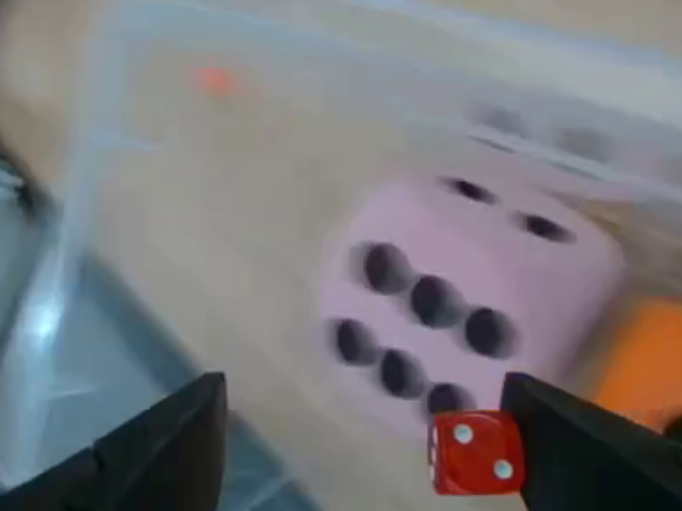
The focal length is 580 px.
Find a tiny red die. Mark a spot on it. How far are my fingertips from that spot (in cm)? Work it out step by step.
Where the fingertips would meet: at (374, 398), depth ≈ 10.9 cm
Tiny red die: at (474, 454), depth ≈ 9.5 cm
Forward = object depth - fingertip depth = 9.5 - 10.9 = -1.4 cm
Right of the fingertips ≈ 1.5 cm
Down from the fingertips ≈ 0.7 cm
Distance = sqrt(forward^2 + right^2 + down^2) = sqrt((-1.4)^2 + 1.5^2 + 0.7^2) = 2.2 cm
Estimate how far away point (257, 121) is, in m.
0.318
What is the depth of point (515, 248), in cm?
15.3
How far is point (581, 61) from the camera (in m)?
0.229
